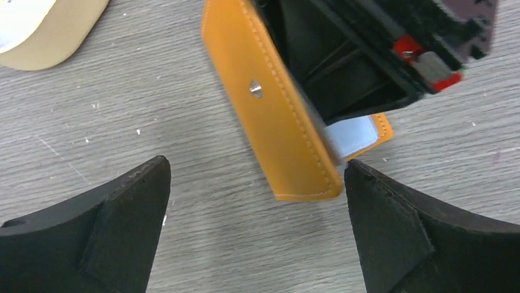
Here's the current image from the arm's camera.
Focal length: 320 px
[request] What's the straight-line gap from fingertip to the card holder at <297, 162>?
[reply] 22 mm
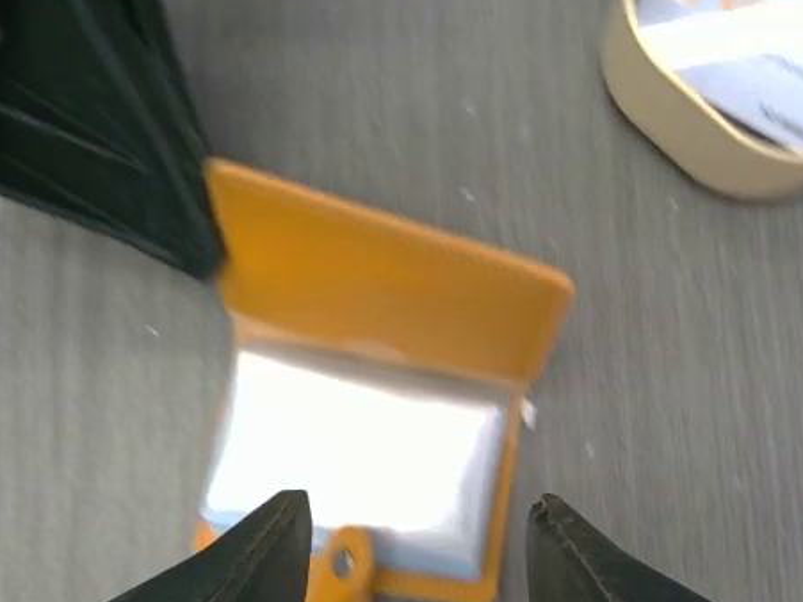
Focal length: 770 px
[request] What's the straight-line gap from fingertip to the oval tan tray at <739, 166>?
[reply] 188 mm
